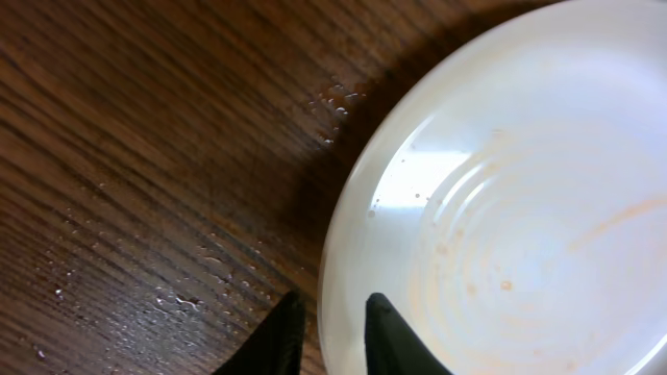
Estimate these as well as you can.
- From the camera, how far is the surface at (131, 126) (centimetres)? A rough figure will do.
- 10 centimetres.
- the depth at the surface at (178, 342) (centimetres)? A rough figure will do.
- 12 centimetres.
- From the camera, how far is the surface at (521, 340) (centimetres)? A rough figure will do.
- 12 centimetres.
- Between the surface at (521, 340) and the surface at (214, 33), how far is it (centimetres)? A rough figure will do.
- 14 centimetres.
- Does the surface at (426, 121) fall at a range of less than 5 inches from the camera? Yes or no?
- Yes.
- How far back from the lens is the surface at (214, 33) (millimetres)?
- 100 millimetres.
